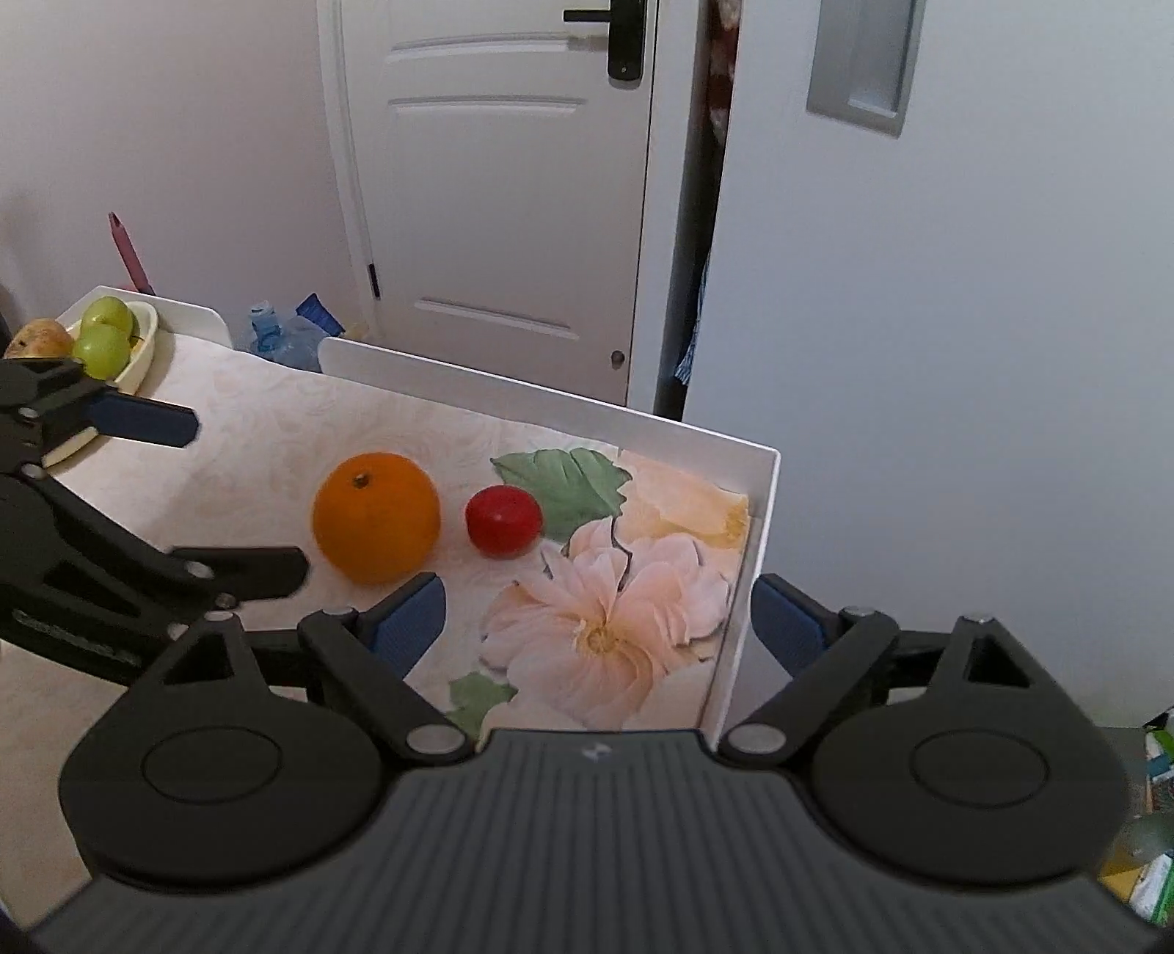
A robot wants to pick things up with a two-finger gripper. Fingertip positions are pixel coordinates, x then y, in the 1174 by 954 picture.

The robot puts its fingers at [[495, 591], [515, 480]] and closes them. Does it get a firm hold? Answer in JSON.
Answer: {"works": true}

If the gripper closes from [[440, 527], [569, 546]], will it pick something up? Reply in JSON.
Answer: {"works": false, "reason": "blocked"}

